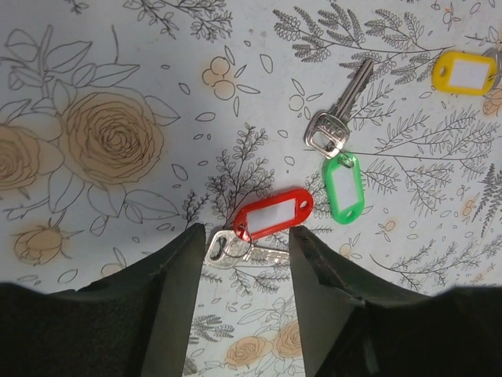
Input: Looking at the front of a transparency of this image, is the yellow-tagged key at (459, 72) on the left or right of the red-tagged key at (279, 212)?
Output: right
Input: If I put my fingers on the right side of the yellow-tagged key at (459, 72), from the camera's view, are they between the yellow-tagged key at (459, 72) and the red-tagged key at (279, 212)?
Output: no
